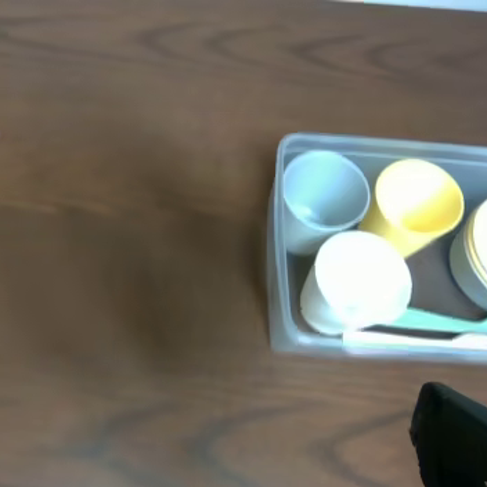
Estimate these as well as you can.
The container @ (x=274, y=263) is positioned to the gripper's right.
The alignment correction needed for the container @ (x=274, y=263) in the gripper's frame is 0.071 m right and 0.103 m down.
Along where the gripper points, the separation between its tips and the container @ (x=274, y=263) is 0.262 m.
